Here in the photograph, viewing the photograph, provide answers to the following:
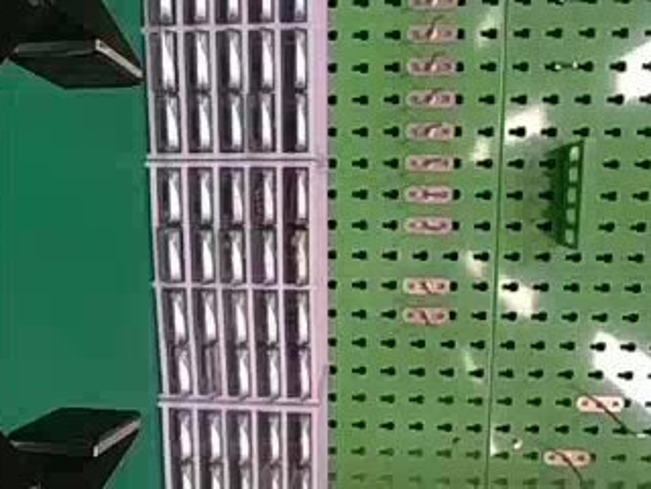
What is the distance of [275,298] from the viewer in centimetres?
59.6

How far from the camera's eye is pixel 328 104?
0.708 meters

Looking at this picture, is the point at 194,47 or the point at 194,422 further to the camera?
the point at 194,422

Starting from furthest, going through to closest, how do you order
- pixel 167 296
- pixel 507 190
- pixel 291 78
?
pixel 507 190, pixel 167 296, pixel 291 78

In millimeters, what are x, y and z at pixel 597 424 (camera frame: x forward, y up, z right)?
(700, -303, 456)

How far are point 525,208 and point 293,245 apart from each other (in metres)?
0.379

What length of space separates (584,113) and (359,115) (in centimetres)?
35.3

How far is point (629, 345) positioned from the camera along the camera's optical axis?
694 millimetres

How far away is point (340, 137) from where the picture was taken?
27.87 inches

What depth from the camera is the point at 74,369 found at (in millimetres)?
470

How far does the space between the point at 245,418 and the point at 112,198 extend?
1.121 ft

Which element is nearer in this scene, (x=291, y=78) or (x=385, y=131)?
(x=291, y=78)

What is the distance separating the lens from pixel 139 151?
576 mm

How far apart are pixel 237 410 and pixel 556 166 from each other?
60.6 cm

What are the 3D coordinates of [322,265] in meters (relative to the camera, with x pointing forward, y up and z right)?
(0.666, -0.032, -0.003)

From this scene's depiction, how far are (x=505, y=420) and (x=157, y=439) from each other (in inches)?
21.56

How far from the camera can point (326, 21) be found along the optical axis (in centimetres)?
67.6

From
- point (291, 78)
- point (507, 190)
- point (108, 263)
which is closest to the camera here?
point (108, 263)

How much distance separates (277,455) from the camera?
62.7 cm

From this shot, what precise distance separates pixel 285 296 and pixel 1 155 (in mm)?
337

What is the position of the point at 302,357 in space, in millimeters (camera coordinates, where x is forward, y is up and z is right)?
(606, -155, -31)

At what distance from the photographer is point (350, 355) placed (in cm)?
74.3

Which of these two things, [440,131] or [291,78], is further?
[440,131]
